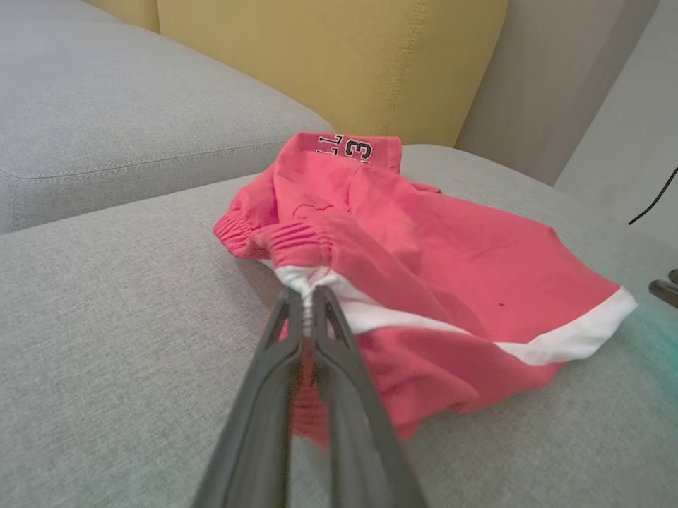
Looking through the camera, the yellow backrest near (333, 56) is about 27.1 in away.
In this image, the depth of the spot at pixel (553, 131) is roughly 29.9 in.
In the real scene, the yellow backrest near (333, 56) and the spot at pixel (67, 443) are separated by 29.0 in, point to point.
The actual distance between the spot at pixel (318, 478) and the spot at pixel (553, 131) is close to 33.3 in.
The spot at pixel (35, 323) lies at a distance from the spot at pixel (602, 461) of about 12.2 in.
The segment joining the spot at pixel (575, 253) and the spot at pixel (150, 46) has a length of 40.3 in.
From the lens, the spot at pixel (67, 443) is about 4.9 in away.
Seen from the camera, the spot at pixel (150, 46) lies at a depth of 33.6 in.
